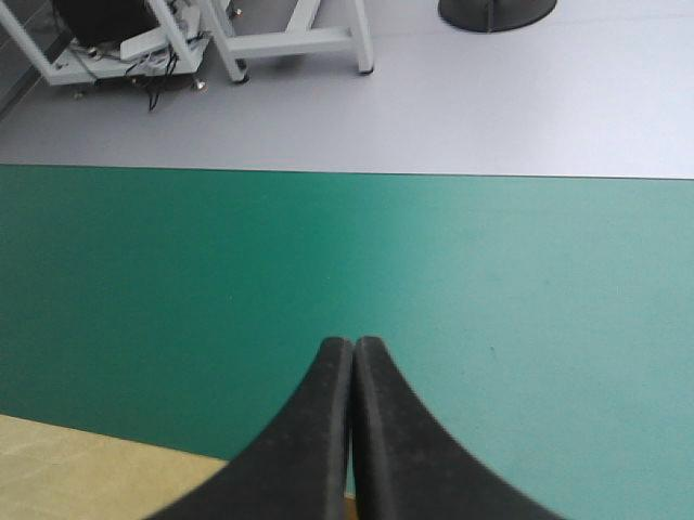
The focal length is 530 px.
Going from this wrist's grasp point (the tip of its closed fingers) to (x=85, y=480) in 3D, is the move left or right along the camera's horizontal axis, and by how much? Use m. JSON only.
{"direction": "left", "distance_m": 0.224}

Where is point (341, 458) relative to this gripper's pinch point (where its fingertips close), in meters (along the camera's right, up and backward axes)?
(-0.002, 0.001, 0.047)

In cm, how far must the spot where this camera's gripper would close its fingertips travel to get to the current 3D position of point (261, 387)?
40.7

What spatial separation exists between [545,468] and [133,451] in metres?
0.340

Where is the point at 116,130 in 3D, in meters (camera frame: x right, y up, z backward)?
(-0.857, 0.391, -2.018)

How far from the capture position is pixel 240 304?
572 mm

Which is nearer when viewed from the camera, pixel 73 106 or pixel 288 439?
pixel 288 439

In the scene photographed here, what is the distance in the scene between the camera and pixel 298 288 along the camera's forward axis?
1.862 ft

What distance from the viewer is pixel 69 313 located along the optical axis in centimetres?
62.3

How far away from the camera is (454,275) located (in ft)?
1.732

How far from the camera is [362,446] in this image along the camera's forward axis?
9.1cm

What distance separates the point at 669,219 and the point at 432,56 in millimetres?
1453

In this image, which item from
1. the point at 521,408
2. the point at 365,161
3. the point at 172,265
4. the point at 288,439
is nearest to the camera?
the point at 288,439

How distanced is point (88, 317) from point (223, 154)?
1.225 meters

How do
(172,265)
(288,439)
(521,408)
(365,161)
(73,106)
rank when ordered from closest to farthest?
(288,439) → (521,408) → (172,265) → (365,161) → (73,106)

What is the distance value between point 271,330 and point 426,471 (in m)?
0.484

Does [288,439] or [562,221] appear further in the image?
[562,221]

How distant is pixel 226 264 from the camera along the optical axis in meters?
0.614

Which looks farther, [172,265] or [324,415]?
[172,265]

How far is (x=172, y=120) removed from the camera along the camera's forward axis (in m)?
1.971

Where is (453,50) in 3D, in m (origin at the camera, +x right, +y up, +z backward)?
(0.368, 0.630, -1.835)

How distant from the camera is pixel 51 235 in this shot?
72.1 centimetres

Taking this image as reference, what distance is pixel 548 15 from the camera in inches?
72.25

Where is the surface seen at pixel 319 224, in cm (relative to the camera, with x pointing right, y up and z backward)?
(-3.1, 1.2, -61.8)

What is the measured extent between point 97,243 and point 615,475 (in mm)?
616

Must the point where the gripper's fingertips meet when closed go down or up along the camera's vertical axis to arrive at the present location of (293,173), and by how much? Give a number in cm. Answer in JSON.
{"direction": "up", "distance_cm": 11.0}

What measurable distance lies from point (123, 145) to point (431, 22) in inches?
47.61
